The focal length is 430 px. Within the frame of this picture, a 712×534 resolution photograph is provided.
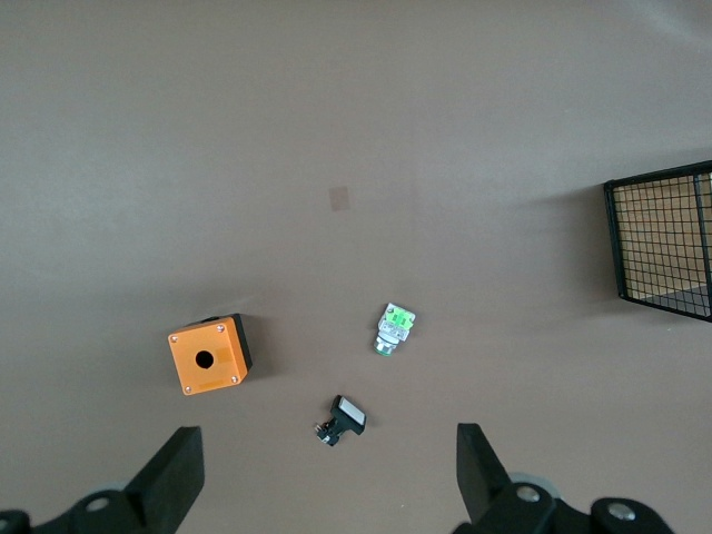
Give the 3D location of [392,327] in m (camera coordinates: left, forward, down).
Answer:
(-0.042, 0.548, 0.071)

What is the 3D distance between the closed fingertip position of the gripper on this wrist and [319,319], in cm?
40.9

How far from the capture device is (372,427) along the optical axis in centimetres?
58.8

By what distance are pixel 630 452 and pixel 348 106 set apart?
0.609m

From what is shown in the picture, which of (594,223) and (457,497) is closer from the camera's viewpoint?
(594,223)

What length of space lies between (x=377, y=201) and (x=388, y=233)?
0.140ft

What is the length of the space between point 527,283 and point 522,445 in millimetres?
227

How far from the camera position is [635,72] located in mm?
545

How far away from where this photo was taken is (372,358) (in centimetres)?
57.8

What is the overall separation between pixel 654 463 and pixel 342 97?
658 millimetres

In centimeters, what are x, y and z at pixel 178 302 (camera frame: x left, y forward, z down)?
(23.8, 56.5, 4.0)

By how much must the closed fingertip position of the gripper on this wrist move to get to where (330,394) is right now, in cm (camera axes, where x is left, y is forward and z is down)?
(2.8, 41.8, 10.3)

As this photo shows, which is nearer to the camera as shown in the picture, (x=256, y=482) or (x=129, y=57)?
(x=129, y=57)

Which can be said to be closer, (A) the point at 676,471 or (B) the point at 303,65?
(B) the point at 303,65

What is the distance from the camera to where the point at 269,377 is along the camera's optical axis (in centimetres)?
57.8

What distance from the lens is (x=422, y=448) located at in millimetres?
592

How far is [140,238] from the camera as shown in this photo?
55.6 cm

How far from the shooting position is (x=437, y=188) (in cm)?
55.6

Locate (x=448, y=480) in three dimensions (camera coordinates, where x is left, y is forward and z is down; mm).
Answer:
(-125, 598, 290)

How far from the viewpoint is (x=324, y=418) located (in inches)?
23.04

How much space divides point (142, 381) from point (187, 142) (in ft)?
1.051

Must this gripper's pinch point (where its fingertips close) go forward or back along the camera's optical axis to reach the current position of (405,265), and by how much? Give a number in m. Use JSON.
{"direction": "forward", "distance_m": 0.401}

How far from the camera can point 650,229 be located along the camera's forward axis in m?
0.548

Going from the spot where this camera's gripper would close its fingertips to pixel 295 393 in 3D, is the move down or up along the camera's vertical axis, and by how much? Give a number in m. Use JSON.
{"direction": "down", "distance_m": 0.102}

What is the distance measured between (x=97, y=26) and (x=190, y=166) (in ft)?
0.661
